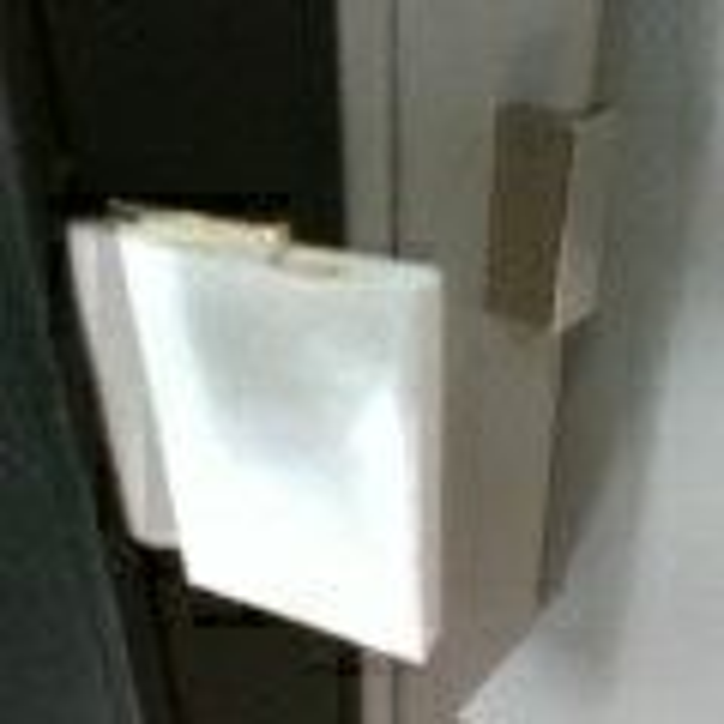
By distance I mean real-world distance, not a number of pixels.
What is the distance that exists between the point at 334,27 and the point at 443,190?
0.114 ft

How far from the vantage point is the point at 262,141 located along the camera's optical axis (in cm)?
10.8

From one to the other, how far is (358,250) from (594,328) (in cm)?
8.1

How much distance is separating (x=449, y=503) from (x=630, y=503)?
54 mm

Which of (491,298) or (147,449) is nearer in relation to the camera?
(147,449)

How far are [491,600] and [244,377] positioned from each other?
0.451ft

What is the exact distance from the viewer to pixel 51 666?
0.137m

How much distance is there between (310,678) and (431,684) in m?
0.047

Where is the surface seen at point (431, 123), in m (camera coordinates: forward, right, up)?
(0.132, 0.005, 0.039)

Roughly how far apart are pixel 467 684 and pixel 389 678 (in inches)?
1.49

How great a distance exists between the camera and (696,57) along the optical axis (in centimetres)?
16.0

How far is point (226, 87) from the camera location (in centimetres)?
10.2

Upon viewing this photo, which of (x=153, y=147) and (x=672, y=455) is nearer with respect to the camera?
(x=153, y=147)

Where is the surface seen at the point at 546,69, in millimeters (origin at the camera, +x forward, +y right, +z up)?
(150, 25, 53)

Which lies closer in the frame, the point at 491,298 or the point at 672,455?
the point at 491,298

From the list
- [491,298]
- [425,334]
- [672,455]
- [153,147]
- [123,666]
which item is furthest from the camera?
[672,455]

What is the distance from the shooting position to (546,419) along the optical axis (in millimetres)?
199

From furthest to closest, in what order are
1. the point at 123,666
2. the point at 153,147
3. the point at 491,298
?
the point at 491,298 > the point at 123,666 > the point at 153,147

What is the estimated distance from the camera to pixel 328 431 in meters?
0.084

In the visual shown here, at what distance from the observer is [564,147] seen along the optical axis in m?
0.140

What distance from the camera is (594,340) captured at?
7.69 inches

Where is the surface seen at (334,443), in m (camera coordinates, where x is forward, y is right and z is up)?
(0.084, -0.006, -0.005)

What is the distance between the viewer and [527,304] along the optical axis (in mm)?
154
